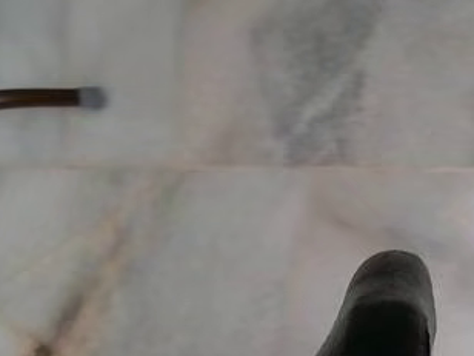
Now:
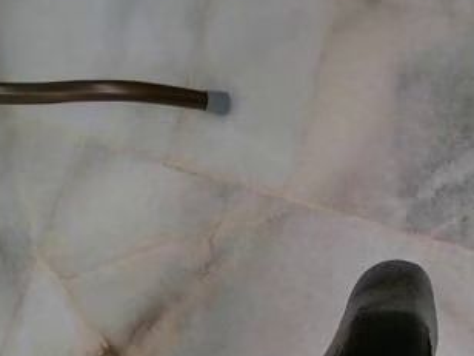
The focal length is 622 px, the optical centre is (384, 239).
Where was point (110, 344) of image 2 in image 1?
[40, 344]
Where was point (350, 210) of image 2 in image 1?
[235, 161]
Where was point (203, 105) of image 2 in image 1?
[78, 101]
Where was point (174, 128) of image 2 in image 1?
[58, 133]
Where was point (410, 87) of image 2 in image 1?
[264, 39]
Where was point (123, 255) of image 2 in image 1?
[36, 258]
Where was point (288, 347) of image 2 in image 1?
[206, 299]
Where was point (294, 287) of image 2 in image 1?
[200, 243]
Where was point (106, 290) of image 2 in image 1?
[27, 295]
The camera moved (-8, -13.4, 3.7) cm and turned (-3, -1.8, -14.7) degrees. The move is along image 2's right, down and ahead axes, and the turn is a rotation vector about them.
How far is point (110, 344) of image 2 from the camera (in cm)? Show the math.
Same point in image 1: (40, 344)
Lens distortion: small
Without the rotation = (40, 344) rotated by (3, 1.8, 14.7) degrees = (55, 224)
Shift in y = 224 - 344 = -120 px
Pixels from centre = 224 - 239 = -15 px
Depth = (focal length * move down - pixels from centre * move ahead) / shift = (622 * (-13.4) - (-15) * 3.7) / (-120) = (-8334.8 - (-55.5)) / (-120) = -8279.3 / (-120) = 69.0 cm
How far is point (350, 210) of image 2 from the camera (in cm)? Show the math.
Same point in image 1: (235, 161)
Lens distortion: small
Without the rotation = (235, 161) rotated by (3, 1.8, 14.7) degrees = (283, 96)
Shift in y = 96 - 210 = -114 px
Pixels from centre = 96 - 239 = -143 px
Depth = (focal length * move down - pixels from centre * move ahead) / shift = (622 * (-13.4) - (-143) * 3.7) / (-114) = (-8334.8 - (-529.1)) / (-114) = -7805.7 / (-114) = 68.5 cm
